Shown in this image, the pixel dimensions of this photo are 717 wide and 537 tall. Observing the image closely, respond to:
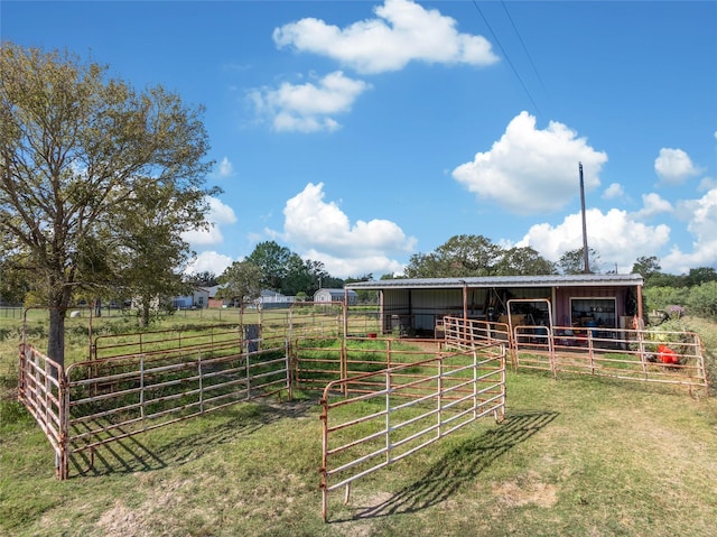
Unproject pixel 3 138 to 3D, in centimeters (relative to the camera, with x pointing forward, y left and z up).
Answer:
(904, 745, 273)

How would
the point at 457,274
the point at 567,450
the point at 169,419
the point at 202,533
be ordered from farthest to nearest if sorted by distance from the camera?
1. the point at 457,274
2. the point at 169,419
3. the point at 567,450
4. the point at 202,533

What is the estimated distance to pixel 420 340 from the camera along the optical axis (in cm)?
1684

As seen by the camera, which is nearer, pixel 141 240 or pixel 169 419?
pixel 169 419

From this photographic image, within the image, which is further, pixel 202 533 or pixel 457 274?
pixel 457 274

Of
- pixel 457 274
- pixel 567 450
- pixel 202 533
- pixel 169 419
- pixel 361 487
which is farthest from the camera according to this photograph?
pixel 457 274

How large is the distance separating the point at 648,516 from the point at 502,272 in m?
43.3

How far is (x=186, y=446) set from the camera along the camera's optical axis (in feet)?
21.5

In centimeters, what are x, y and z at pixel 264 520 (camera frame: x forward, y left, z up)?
(439, 95, -257)

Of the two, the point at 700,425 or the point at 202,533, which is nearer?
the point at 202,533

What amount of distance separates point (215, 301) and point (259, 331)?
6453cm

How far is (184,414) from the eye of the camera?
27.0ft

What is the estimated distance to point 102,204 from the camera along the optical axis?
1042 cm

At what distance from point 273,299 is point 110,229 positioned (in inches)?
2385

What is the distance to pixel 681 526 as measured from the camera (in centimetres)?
421

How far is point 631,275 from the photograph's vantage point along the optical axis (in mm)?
14984

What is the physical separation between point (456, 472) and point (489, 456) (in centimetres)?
75

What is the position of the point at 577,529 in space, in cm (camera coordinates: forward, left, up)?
(416, -212, -252)

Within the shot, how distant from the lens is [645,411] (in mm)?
7992

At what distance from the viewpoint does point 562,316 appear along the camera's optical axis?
16.6 m

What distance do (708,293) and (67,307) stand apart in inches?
1317

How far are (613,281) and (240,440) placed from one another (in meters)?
12.9

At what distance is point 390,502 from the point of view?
469cm
